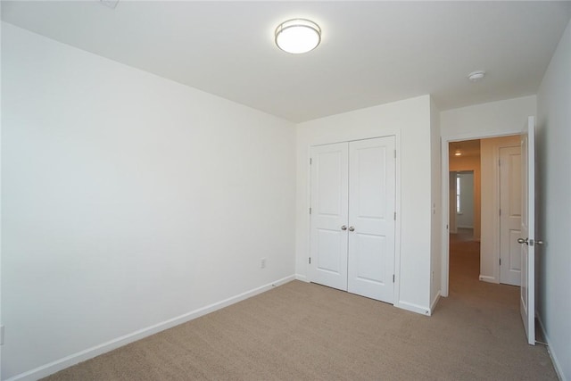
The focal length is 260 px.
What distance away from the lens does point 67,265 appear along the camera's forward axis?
1.98m

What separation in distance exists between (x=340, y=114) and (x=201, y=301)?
117 inches

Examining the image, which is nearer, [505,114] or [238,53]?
[238,53]

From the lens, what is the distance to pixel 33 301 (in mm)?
1822

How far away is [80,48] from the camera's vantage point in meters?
2.03

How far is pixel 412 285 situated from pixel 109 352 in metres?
3.07

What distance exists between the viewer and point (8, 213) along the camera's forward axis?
1.73 meters

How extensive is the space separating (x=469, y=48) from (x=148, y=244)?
3.17 meters

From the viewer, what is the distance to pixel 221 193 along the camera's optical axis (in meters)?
3.05

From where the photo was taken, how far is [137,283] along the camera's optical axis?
2.35 m

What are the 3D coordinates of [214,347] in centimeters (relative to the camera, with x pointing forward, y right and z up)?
(223, -62, -136)

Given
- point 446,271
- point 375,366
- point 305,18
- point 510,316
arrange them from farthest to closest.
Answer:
point 446,271 → point 510,316 → point 375,366 → point 305,18

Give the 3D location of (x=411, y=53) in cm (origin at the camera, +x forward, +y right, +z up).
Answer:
(205, 101, 109)

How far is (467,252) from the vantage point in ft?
19.9

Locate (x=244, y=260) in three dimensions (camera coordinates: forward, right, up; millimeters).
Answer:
(3314, -524, -898)

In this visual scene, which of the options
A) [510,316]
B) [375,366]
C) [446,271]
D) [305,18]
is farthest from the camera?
[446,271]

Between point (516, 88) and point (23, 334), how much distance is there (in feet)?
15.8

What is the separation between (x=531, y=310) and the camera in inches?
87.5

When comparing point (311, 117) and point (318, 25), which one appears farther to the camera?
point (311, 117)

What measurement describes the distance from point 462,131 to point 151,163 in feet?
12.2

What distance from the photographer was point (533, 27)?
1708 millimetres

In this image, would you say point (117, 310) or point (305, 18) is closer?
point (305, 18)

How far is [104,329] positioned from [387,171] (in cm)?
330
